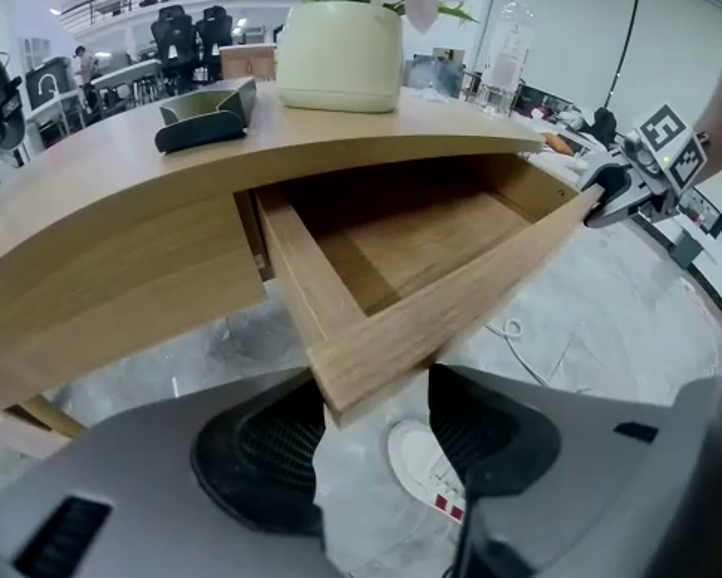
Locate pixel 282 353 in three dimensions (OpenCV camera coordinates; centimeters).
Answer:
(-19.8, 16.5, 55.2)

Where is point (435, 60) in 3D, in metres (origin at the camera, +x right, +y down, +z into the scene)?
(0.861, -2.702, 1.778)

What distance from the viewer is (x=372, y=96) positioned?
5.12 inches

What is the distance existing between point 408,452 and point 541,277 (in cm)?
72.9

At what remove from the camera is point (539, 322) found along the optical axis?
0.573 meters

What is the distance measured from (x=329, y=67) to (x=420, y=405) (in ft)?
1.781

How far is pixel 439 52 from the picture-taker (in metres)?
2.042

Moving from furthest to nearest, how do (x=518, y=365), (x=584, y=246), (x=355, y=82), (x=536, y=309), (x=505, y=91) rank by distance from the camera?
(x=584, y=246) > (x=536, y=309) > (x=518, y=365) > (x=505, y=91) > (x=355, y=82)

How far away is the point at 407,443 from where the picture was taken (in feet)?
1.242

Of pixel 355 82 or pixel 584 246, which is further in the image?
pixel 584 246

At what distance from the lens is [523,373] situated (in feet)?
1.602

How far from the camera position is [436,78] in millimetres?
1930

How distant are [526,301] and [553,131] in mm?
2343

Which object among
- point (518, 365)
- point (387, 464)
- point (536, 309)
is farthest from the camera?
point (536, 309)

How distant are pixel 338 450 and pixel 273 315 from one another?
1.247 ft

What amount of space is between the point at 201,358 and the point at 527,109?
373.5 centimetres

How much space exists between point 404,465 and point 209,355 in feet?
1.711

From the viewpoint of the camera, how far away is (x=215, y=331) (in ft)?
1.887

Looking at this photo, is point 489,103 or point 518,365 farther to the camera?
point 518,365

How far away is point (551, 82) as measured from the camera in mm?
1430

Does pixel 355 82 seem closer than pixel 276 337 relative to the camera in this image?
Yes

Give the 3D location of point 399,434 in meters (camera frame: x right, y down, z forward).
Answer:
(0.070, 0.279, 0.395)

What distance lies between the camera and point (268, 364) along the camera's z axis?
0.533 m
